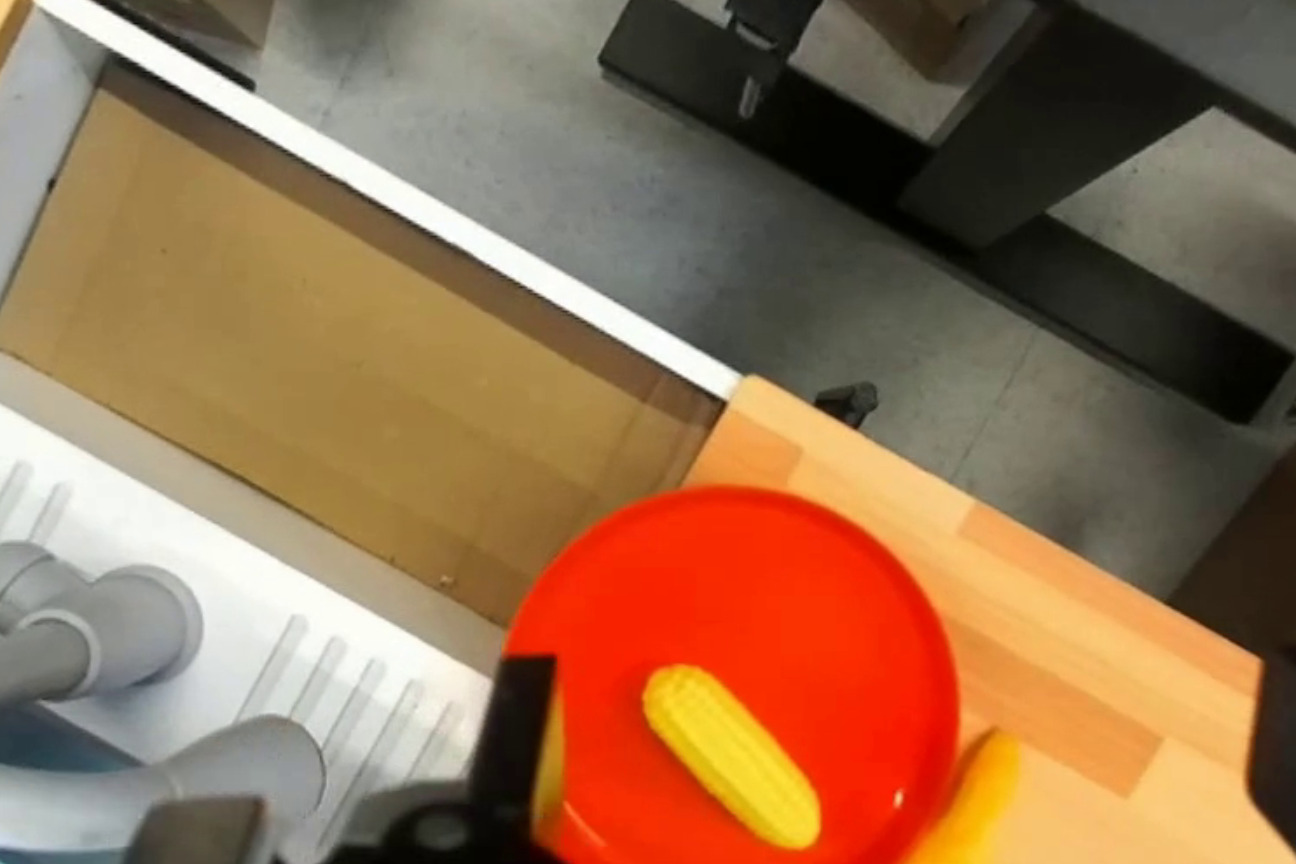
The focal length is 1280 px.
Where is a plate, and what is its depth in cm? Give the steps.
Pixel: (697, 569)
Endpoints: (514, 624), (949, 782)
Span in the image = sqrt((949 - 514)**2 + (782 - 624)**2) = 463 px
Physical span ~ 18.7 cm
Depth = focal length * physical span / span in the image = 1280 * 18.7 / 463 = 51.7 cm
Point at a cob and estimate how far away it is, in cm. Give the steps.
Pixel: (734, 760)
Endpoints: (654, 673), (813, 842)
Span in the image = sqrt((813 - 654)**2 + (842 - 673)**2) = 232 px
Physical span ~ 9.6 cm
Depth = focal length * physical span / span in the image = 1280 * 9.6 / 232 = 53.0 cm
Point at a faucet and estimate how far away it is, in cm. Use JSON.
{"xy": [0, 807], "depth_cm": 36.3}
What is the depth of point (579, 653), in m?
0.52
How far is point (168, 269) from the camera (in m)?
0.64
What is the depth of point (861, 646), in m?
0.52
